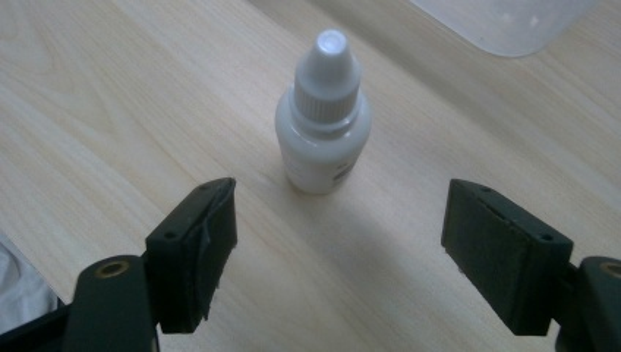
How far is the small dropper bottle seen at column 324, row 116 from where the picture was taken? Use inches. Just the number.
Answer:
3.3
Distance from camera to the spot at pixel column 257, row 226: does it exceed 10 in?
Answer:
No
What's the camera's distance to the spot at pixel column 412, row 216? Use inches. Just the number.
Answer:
5.6
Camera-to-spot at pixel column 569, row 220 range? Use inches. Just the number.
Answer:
5.6
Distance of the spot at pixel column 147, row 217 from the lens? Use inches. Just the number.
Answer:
5.6
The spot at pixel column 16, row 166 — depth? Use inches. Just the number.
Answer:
5.7
